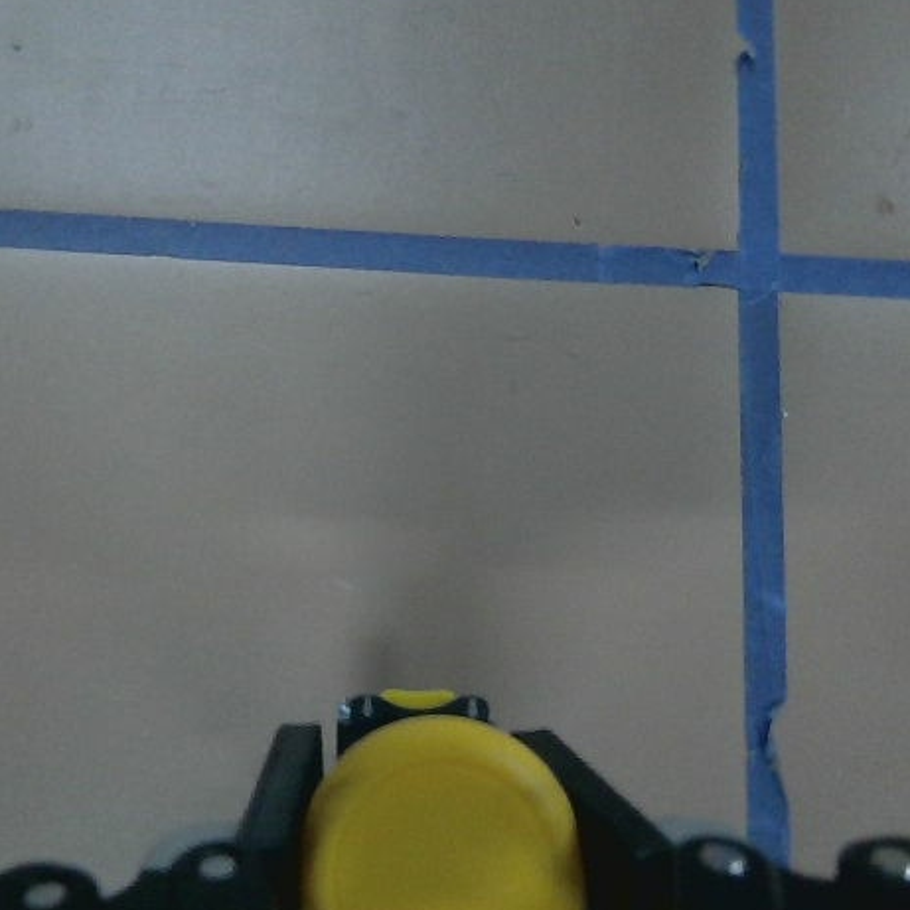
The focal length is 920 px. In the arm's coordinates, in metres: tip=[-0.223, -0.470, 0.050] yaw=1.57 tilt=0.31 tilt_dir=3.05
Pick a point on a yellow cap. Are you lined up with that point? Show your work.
Yellow cap: at (439, 826)
Where the gripper would land: (417, 780)
Gap right in the picture ≈ 0.001 m
Gap up in the picture ≈ -0.003 m
Picture right, in the arm's axes = (cos(yaw), sin(yaw)) = (cos(1.57), sin(1.57)) = (0.001, 1.000)
Picture up, in the arm's axes = (-sin(yaw), cos(yaw)) = (-1.000, 0.001)
Move = gap right × picture right + gap up × picture up = 0.001 × (0.001, 1.000) + (-0.003) × (-1.000, 0.001) = (0.003, 0.001) m
Target = tip + move = (-0.223, -0.470) + (0.003, 0.001) = (-0.220, -0.469) m
Distance to move = √(0.003² + 0.001²) = 0.003 m
Lined up (within 0.02 m)? 0.003 < 0.02, so yes
